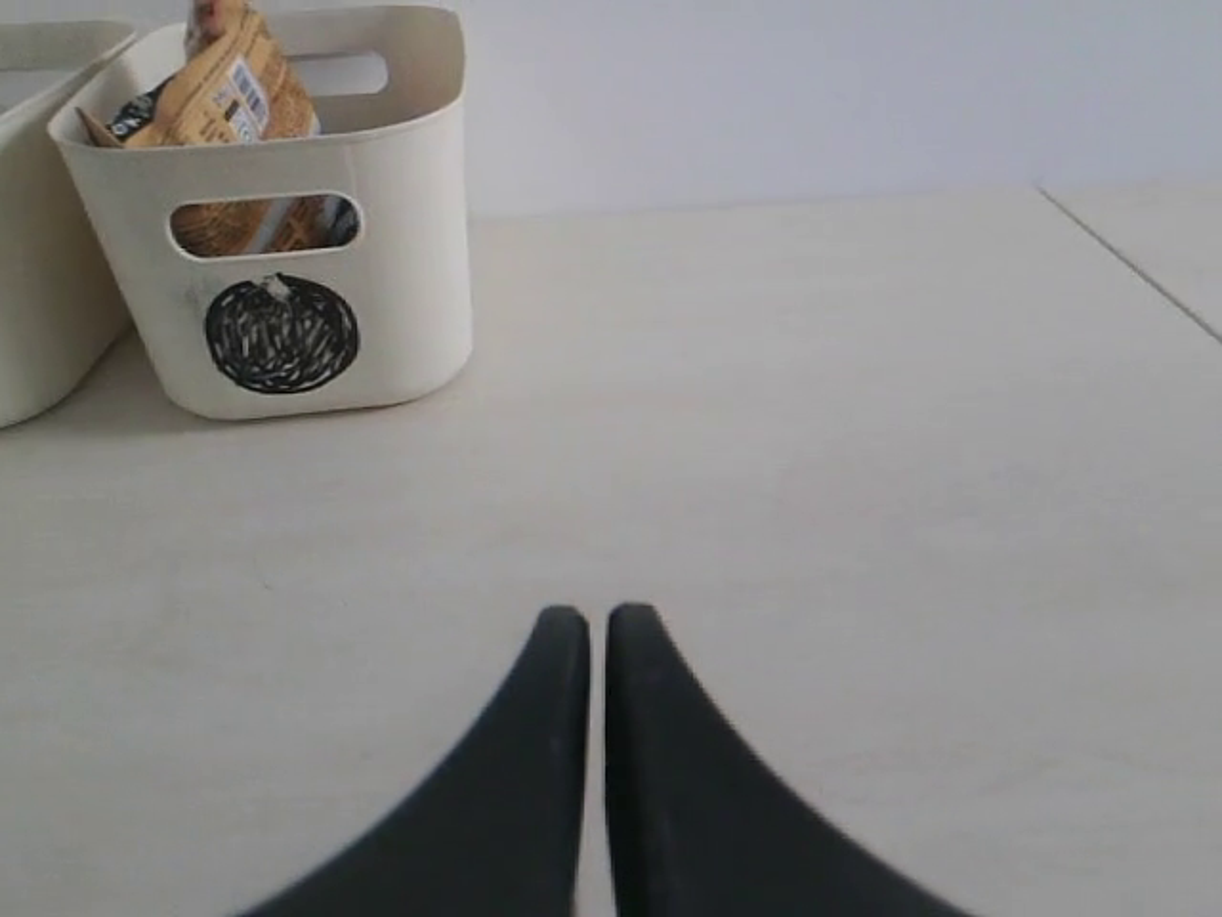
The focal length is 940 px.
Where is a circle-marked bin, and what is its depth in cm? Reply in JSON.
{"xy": [363, 323], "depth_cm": 44.0}
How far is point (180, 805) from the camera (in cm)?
29.7
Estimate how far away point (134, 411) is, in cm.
48.0
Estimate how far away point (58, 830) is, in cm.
29.2
